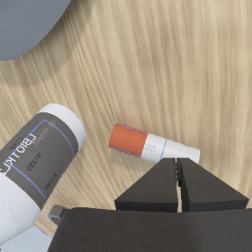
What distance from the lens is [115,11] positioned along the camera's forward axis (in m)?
0.105

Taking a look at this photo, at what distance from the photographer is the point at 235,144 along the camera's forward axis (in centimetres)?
13.2

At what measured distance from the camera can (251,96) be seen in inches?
4.17

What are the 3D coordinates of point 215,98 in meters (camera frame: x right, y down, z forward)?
(0.060, -0.019, 0.117)

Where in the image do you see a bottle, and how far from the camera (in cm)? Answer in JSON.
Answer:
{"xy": [22, 179], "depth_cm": 11.2}

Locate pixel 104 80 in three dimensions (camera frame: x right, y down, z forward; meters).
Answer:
(-0.017, -0.034, 0.138)

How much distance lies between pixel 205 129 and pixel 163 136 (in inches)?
1.37

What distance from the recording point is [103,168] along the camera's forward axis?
205 mm

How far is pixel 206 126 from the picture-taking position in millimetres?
132

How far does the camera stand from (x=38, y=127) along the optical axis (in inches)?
5.63

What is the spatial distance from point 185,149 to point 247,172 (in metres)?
0.070

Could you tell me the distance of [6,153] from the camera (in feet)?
0.392

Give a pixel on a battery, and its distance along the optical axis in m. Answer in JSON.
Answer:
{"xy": [148, 145], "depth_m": 0.139}

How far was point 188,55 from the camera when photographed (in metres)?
0.107
